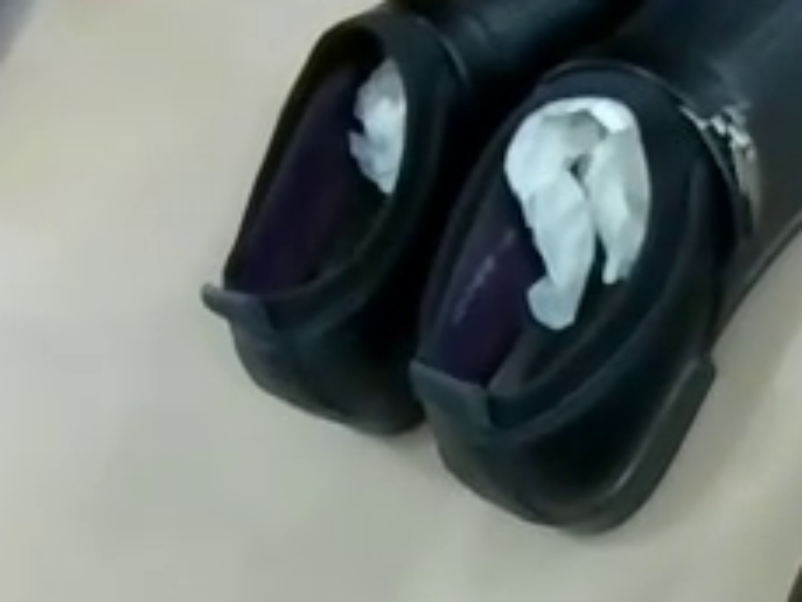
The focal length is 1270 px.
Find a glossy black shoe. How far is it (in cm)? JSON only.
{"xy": [737, 68], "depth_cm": 37.2}
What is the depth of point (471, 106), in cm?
41.3
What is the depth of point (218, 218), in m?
0.543
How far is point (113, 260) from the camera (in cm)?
56.5
